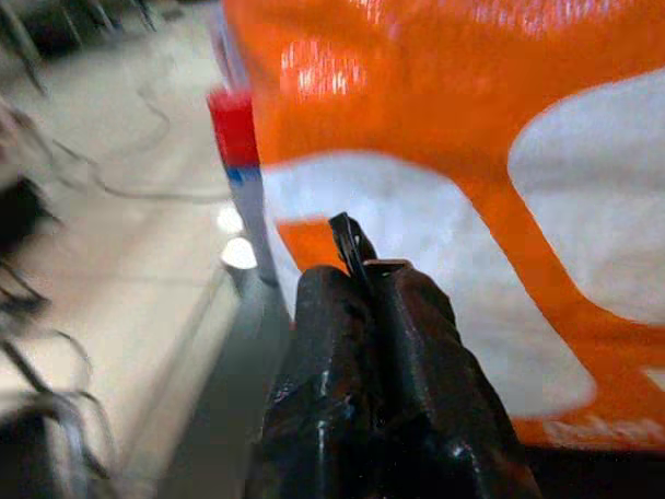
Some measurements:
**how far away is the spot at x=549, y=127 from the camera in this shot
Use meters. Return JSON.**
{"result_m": 0.149}

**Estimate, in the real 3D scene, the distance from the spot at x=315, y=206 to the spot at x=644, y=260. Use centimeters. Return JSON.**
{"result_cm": 13.7}

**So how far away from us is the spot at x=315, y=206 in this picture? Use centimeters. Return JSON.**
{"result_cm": 21.5}

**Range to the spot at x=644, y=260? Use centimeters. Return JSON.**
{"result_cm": 16.6}

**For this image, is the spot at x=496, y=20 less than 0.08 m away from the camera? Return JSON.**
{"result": false}

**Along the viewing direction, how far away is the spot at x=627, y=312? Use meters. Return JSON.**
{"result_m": 0.181}

